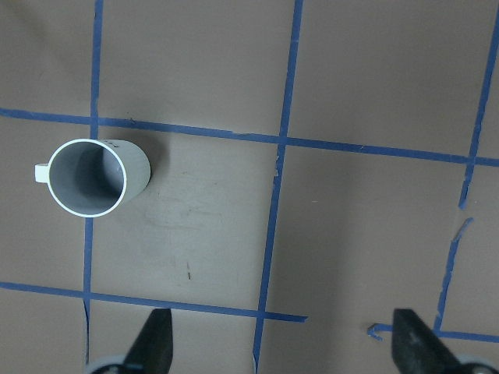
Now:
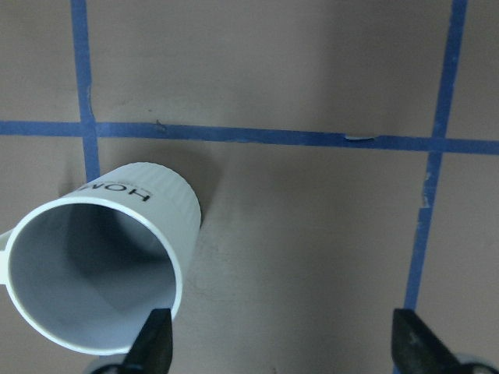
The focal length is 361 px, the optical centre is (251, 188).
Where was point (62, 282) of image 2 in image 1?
[71, 190]
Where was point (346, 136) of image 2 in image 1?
[232, 132]
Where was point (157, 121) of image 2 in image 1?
[131, 119]
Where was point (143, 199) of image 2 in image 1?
[114, 146]
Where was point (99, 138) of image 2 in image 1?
[99, 126]
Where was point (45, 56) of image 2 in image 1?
[76, 81]
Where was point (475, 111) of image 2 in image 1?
[301, 123]
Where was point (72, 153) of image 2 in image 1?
[84, 133]
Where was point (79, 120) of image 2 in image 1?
[89, 115]
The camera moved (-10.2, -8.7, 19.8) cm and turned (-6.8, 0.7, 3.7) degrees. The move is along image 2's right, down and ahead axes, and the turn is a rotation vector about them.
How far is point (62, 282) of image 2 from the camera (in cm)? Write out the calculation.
In image 1: (71, 190)
Lens distortion: small
With the camera's turn undone = (71, 190) rotated by (6.8, -0.7, -3.7) degrees = (64, 159)
Shift in y = 159 - 282 = -123 px
Pixels from centre = 159 - 188 = -29 px
Depth = (focal length * move down - pixels from centre * move ahead) / shift = (361 * (-8.7) - (-29) * 19.8) / (-123) = (-3140.7 - (-574.2)) / (-123) = -2566.5 / (-123) = 20.9 cm
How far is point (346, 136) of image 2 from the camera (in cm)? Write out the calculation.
In image 1: (232, 132)
Lens distortion: small
With the camera's turn undone = (232, 132) rotated by (6.8, -0.7, -3.7) degrees = (222, 89)
Shift in x = 222 - 346 = -124 px
Pixels from centre = 222 - 251 = -29 px
Depth = (focal length * move right - pixels from centre * move ahead) / shift = (361 * (-10.2) - (-29) * 19.8) / (-124) = (-3682.2 - (-574.2)) / (-124) = -3108 / (-124) = 25.1 cm
